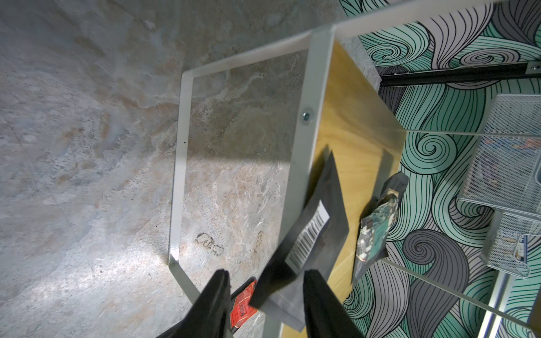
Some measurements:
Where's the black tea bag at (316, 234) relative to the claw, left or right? Right.
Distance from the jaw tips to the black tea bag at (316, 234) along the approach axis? ~0.014 m.
